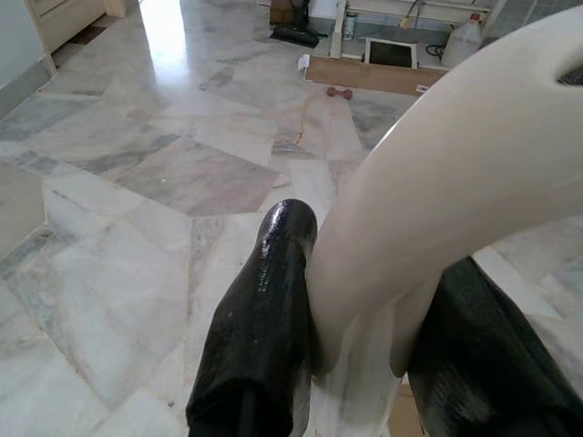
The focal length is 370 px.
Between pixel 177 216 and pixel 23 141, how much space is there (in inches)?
24.88

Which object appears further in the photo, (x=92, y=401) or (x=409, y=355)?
(x=92, y=401)

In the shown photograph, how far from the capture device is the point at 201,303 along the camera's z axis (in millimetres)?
848

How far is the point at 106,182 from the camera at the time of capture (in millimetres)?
1085

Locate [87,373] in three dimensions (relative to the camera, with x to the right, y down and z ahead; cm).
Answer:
(-40.9, 32.0, 73.0)

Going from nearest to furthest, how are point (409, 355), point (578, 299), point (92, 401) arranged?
point (409, 355), point (92, 401), point (578, 299)

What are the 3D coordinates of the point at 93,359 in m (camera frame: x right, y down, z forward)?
(-0.409, 0.298, 0.750)

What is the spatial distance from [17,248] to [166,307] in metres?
0.422

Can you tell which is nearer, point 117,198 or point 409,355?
point 409,355

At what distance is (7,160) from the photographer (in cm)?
111.9

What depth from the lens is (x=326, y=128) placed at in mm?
1363

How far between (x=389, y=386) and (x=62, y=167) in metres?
1.279

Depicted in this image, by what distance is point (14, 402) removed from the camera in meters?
0.685

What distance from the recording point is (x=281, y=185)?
1.132m

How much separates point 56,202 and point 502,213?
1.176 meters

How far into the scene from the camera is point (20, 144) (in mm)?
1177

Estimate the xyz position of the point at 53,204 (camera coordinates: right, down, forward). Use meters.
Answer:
(-0.663, -0.027, 1.012)

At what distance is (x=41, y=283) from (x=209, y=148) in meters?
0.618

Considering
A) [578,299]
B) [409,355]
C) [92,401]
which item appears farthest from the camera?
[578,299]

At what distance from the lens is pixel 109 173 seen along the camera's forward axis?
43.87 inches

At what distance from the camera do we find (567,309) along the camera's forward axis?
0.903 m

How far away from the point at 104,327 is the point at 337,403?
856 mm
